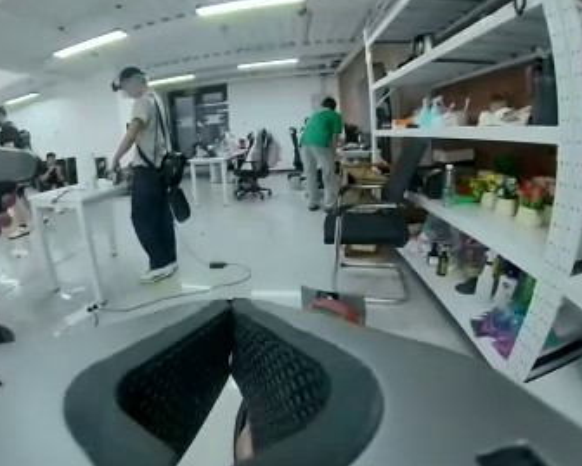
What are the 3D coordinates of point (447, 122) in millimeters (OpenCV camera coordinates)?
(975, -609, 1437)

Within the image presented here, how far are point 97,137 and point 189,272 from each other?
14.587 ft

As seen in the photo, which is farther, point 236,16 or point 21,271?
point 236,16

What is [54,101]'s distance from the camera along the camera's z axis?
12.068ft

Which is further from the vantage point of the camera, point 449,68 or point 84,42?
point 84,42

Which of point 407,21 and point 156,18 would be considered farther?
point 156,18

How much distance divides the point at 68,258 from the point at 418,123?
331.3 centimetres

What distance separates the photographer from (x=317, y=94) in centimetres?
539.1

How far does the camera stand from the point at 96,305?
4.756ft

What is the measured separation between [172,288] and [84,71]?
5.172 meters

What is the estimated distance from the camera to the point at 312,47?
4.580 metres

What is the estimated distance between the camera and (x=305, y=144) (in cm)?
324.6

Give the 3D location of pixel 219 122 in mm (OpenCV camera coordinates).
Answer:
(-1514, -2377, 5148)

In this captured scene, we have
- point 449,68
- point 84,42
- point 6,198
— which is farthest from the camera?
point 84,42

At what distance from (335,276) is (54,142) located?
20.380 ft

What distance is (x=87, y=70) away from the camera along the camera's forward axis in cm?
354.1

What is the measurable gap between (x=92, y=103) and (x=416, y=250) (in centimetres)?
600.8

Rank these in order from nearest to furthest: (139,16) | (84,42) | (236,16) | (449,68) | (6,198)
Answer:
(6,198), (449,68), (84,42), (139,16), (236,16)

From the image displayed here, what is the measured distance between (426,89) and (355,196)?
1.382 m

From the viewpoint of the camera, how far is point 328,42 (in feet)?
14.864

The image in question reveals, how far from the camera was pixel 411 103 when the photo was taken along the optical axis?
2705mm

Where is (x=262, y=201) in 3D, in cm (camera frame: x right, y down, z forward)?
(-46.0, -50.1, 426.9)

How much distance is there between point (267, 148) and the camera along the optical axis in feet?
13.908
